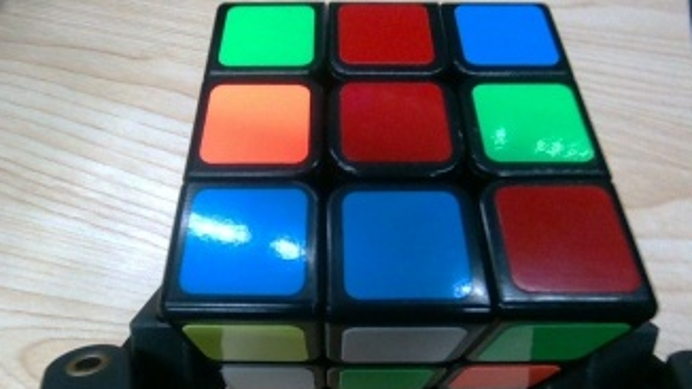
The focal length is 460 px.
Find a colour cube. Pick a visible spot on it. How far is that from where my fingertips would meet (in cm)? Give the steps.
Where the fingertips would meet: at (358, 290), depth ≈ 11.2 cm
Colour cube: at (406, 271), depth ≈ 5.3 cm
Forward = object depth - fingertip depth = 5.3 - 11.2 = -5.9 cm
Right of the fingertips ≈ 0.1 cm
Down from the fingertips ≈ -0.7 cm
Straight-line distance = sqrt(forward^2 + right^2 + down^2) = sqrt((-5.9)^2 + 0.1^2 + (-0.7)^2) = 5.9 cm
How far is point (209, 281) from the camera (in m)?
0.054
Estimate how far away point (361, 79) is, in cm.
6.7
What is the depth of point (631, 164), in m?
0.168
